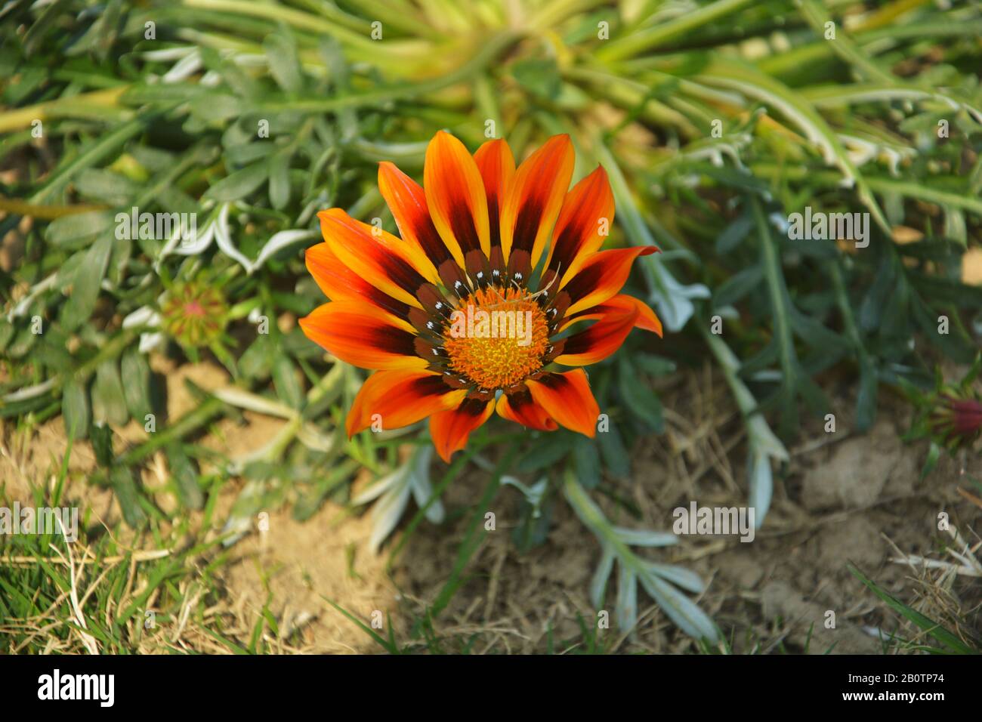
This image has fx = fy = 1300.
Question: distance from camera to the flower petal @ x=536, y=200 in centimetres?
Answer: About 28.2 cm

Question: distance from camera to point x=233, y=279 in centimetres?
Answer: About 34.1 cm

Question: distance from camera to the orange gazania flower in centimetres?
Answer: About 28.9 cm

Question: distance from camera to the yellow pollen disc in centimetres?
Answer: About 28.0 cm

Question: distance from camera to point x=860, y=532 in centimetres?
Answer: About 34.2 cm

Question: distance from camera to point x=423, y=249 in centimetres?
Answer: About 28.6 cm

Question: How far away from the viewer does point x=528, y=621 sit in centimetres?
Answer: About 33.7 cm

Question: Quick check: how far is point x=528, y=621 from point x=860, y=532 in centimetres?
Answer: About 9.1 cm

